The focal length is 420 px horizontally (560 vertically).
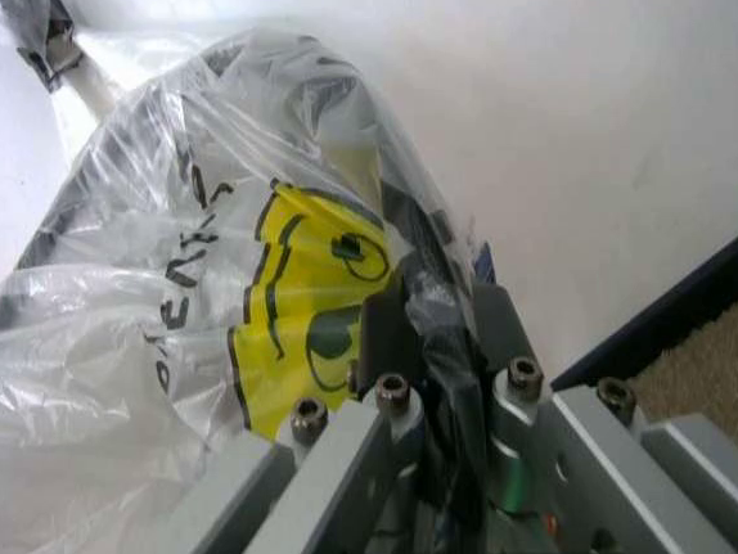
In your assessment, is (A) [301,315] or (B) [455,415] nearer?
(B) [455,415]

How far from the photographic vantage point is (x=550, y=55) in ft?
1.112

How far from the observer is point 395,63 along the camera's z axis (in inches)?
13.89

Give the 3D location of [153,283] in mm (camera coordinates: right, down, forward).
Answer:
(-85, 2, 166)

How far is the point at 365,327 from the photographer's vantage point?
4.44 inches

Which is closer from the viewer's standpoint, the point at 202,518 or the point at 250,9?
the point at 202,518

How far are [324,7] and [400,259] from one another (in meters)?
0.278

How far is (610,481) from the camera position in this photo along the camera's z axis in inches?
2.63

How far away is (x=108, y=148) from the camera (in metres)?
0.177

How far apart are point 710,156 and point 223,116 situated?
1.340 feet

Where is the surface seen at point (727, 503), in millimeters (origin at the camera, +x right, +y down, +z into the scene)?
(56, 27, 64)

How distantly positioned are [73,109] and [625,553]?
0.454 m

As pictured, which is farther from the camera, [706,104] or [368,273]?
[706,104]

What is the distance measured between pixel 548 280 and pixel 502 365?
35.1 cm

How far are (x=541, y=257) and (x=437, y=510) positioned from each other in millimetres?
351

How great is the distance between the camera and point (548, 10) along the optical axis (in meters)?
0.327

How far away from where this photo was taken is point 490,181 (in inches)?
15.11

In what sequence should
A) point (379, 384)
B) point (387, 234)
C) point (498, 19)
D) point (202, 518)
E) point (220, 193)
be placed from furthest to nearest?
1. point (498, 19)
2. point (220, 193)
3. point (387, 234)
4. point (379, 384)
5. point (202, 518)

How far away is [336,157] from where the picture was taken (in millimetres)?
150

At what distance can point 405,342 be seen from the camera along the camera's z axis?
0.108 metres

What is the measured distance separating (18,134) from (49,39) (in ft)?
0.343

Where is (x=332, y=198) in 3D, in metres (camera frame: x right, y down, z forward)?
(-0.013, -0.021, 0.149)

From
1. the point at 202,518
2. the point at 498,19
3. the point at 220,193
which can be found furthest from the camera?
the point at 498,19
